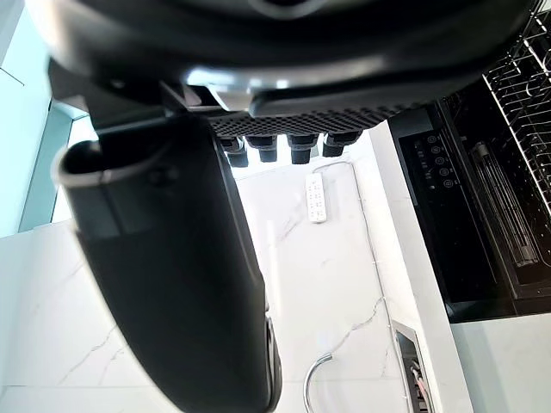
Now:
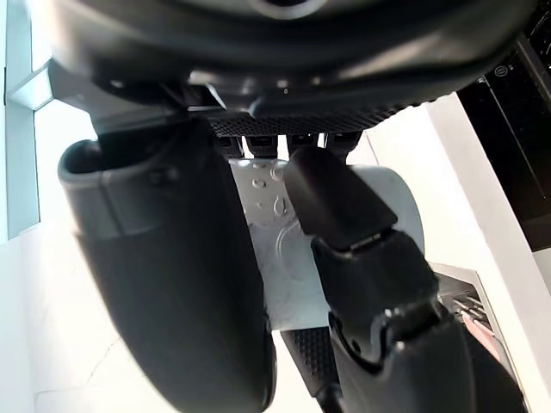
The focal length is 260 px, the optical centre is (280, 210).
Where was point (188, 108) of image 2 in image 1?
on the gripper
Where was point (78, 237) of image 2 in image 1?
on the gripper
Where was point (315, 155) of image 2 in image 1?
on the gripper
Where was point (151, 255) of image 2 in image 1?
on the gripper
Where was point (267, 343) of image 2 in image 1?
on the gripper
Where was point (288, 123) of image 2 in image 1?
on the gripper
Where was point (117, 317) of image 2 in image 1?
on the gripper
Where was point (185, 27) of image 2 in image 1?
on the gripper
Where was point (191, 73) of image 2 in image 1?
on the gripper
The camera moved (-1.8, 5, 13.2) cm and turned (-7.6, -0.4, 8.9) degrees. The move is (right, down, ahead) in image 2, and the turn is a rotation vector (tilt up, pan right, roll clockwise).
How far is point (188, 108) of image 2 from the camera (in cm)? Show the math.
In image 1: it moves with the camera, so can't triangulate
Depth by eye ≈ 5.3 cm
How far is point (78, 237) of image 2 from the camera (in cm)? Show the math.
In image 1: it moves with the camera, so can't triangulate
Depth by eye ≈ 4.8 cm
